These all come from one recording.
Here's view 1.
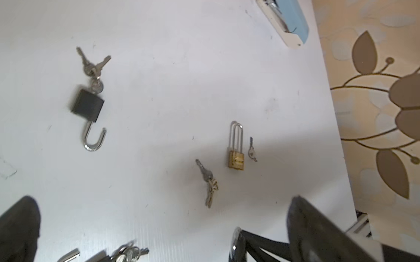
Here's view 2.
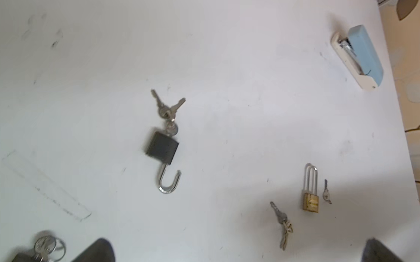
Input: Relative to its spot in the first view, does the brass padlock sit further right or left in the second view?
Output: right
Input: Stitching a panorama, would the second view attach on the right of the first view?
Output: no
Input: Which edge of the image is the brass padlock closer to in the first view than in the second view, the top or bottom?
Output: top
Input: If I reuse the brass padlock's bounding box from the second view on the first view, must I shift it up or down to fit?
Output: up
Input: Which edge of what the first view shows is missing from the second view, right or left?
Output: right
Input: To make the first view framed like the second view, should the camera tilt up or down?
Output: up
